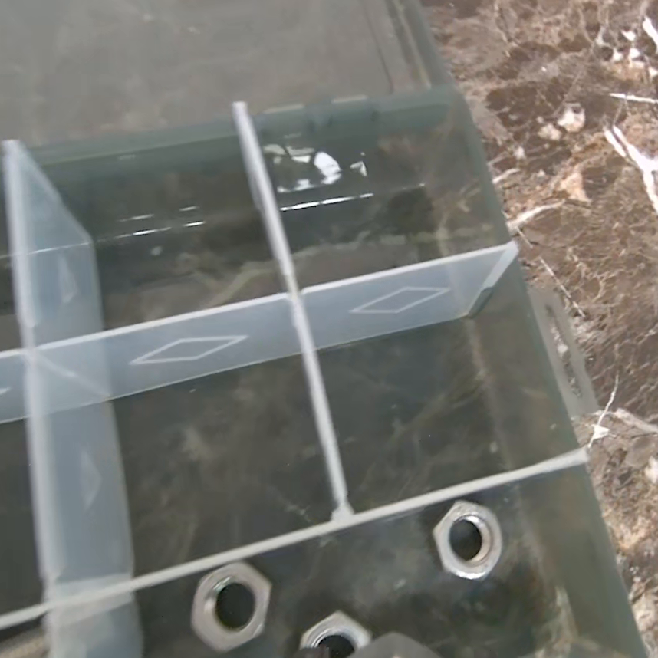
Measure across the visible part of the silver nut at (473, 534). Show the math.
Actual size ≈ 2.5 cm
Edge pixels: (445, 570), (492, 512)
Size in pixels = √((492 - 445)² + (570 - 512)²) = 75 px
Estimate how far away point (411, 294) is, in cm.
17.7
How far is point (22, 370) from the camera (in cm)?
14.7
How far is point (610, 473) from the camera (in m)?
0.21
